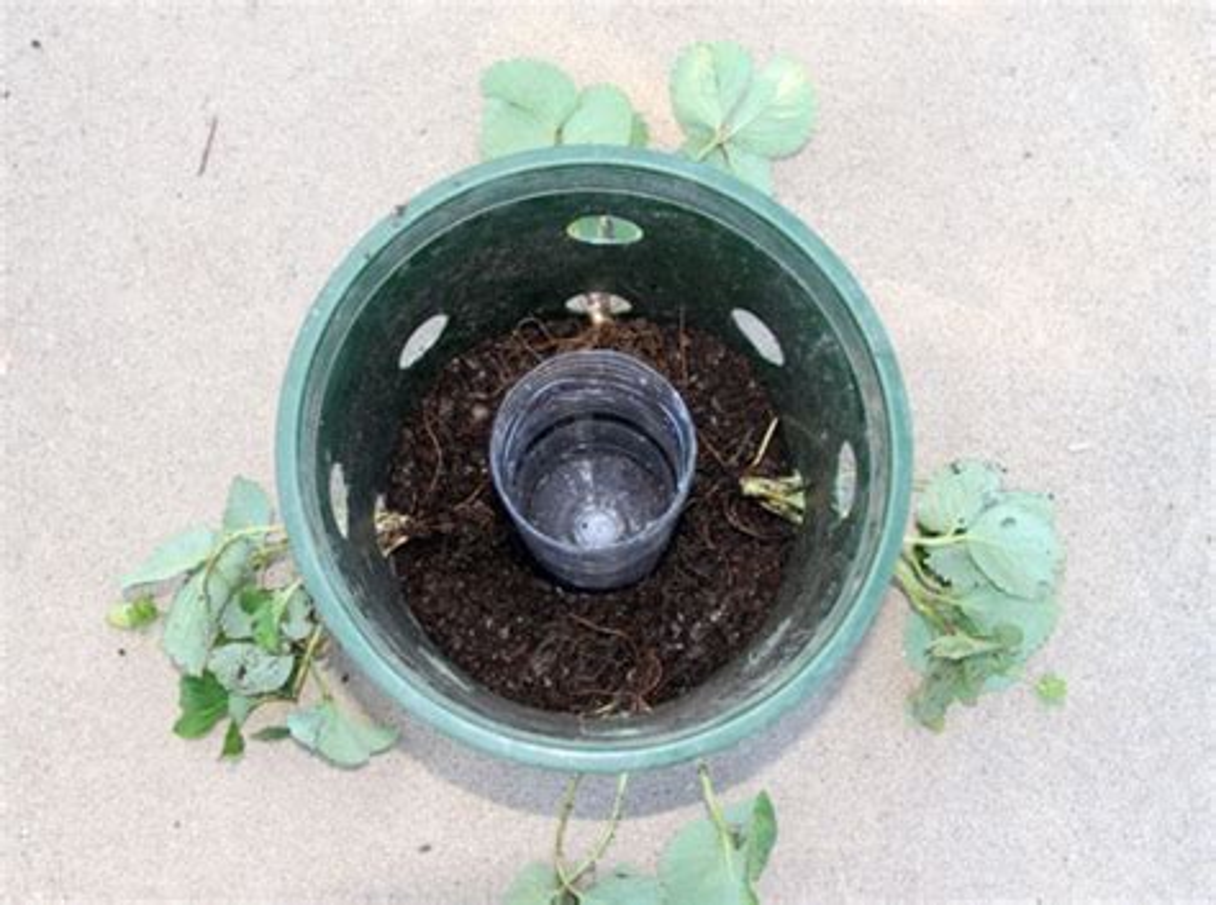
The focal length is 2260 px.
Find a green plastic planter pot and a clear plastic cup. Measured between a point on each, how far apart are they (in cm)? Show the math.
Green plastic planter pot: at (534, 275), depth: about 121.1 cm
Clear plastic cup: at (593, 465), depth: about 127.5 cm
Difference across the image: about 10.7 cm
Depth difference = 127.5 - 121.1 = 6.4 cm
Straight-line distance = sqrt(difference across the image^2 + depth difference^2) = sqrt(10.7^2 + 6.4^2) = 12.5 cm
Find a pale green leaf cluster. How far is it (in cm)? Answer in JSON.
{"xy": [701, 106], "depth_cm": 130.1}
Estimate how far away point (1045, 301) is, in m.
1.40
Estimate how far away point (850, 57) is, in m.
1.42
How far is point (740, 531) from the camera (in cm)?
123.6
